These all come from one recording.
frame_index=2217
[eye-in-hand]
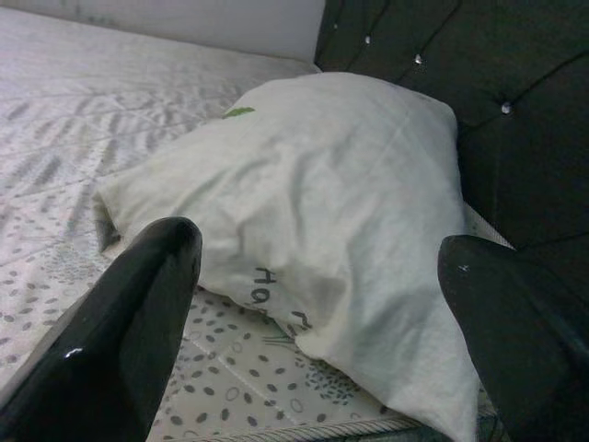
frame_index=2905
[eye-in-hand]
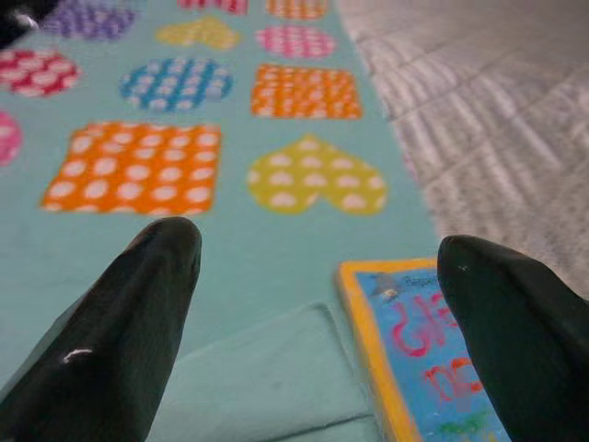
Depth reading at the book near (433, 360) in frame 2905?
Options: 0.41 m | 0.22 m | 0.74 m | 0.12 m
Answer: 0.22 m
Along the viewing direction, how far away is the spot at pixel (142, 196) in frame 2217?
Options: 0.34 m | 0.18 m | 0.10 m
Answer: 0.34 m
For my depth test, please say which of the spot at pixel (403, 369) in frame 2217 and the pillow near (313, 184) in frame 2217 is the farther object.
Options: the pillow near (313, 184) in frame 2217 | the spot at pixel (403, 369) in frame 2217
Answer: the pillow near (313, 184) in frame 2217
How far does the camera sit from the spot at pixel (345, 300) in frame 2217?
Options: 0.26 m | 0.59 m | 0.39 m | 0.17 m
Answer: 0.26 m
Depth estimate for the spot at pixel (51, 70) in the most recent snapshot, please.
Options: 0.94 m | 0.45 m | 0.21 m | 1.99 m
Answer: 0.45 m
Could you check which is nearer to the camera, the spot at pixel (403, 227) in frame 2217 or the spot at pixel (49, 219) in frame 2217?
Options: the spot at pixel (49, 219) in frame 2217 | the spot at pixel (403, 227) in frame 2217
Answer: the spot at pixel (403, 227) in frame 2217
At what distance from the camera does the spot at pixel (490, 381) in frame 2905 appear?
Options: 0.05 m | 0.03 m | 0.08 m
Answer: 0.08 m
